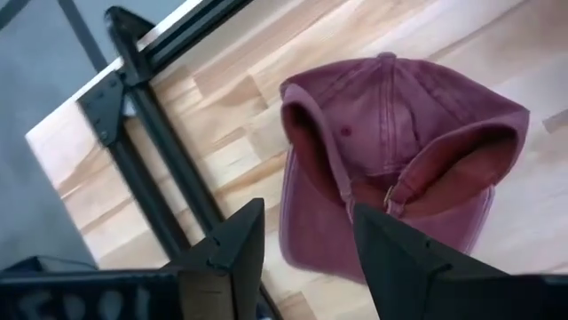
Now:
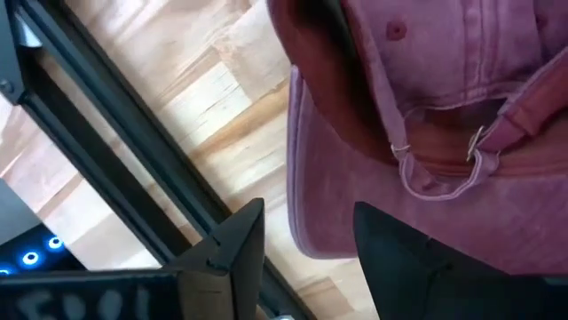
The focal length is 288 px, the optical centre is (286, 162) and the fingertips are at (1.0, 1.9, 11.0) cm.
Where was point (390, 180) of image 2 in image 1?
[341, 215]
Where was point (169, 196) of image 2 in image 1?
[194, 220]
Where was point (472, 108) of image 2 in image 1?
[388, 177]
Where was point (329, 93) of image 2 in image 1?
[308, 160]
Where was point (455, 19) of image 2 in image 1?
[375, 129]
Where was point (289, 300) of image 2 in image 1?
[270, 309]
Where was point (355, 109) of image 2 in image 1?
[321, 170]
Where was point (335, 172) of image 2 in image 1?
[308, 209]
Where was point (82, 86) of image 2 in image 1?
[153, 139]
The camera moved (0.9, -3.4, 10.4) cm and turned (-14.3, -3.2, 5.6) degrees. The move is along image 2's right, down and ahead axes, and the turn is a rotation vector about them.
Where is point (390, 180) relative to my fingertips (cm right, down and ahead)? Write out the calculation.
Match in image 1: (341, 215)
Lens distortion: small
Corrected for the turn = (341, 215) rotated by (14.3, 3.2, -5.6) degrees = (359, 136)
Parallax in y = 136 - 180 = -44 px
Pixels from centre = 136 - 162 = -26 px
Depth = (focal length · move down - pixels from centre · move ahead) / parallax = (288 · (-3.4) - (-26) · 10.4) / (-44) = (-979.2 - (-270.4)) / (-44) = -708.8 / (-44) = 16.1 cm
Right of the camera = (x - centre x) · depth / focal length = (390 - 286) · 16.1 / 288 = 5.8 cm
Down from the camera = (y - centre y) · depth / focal length = (180 - 162) · 16.1 / 288 = 1.0 cm
From the fingertips = (right, down, depth) - fingertips = (5.8, 1.0, 16.1) - (1.0, 1.9, 11.0) = (4.8, -0.9, 5.1) cm
Would closing now pinch that exact spot? no
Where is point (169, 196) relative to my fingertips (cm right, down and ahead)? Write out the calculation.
Match in image 1: (194, 220)
Lens distortion: small
Corrected for the turn = (194, 220) rotated by (14.3, 3.2, -5.6) degrees = (216, 155)
Parallax in x = 216 - 169 = 47 px
Pixels from centre = 216 - 286 = -70 px
Depth = (focal length · move right - pixels from centre · move ahead) / parallax = (288 · 0.9 - (-70) · 10.4) / 47 = (259.2 - (-728)) / 47 = 987.2 / 47 = 21.0 cm
Right of the camera = (x - centre x) · depth / focal length = (169 - 286) · 21.0 / 288 = -8.5 cm
Down from the camera = (y - centre y) · depth / focal length = (196 - 162) · 21.0 / 288 = 2.5 cm
From the fingertips = (right, down, depth) - fingertips = (-8.5, 2.5, 21.0) - (1.0, 1.9, 11.0) = (-9.5, 0.6, 10.0) cm
Would closing now pinch that exact spot? no
